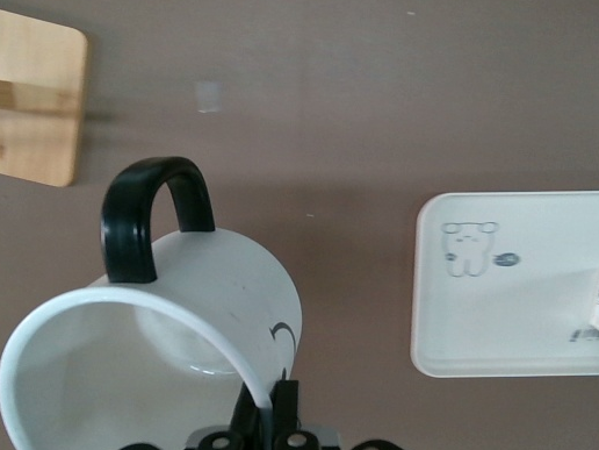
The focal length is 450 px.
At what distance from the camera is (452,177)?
476 mm

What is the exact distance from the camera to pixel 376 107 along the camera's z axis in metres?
0.461

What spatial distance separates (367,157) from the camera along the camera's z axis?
0.472m

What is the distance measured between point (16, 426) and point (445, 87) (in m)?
0.442

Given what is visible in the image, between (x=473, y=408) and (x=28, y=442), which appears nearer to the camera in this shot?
(x=28, y=442)

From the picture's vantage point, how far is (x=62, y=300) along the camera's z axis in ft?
0.432

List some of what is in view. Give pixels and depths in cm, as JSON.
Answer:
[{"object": "white cup", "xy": [174, 337], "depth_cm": 22.4}, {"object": "tray", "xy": [528, 302], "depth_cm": 50.7}]

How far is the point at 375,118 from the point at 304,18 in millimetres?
119

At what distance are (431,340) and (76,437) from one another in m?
0.426

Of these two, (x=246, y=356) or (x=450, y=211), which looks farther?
(x=450, y=211)

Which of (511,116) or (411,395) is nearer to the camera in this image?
(511,116)

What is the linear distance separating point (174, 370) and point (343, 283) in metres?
0.304

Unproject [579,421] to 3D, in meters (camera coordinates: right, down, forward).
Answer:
(0.345, 0.242, 0.543)

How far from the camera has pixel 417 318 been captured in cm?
50.9

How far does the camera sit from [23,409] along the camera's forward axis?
0.148 metres

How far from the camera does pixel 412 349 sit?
0.519 meters

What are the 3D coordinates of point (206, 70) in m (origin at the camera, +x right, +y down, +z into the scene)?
(-0.094, -0.154, 0.454)

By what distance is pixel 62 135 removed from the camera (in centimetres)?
45.9
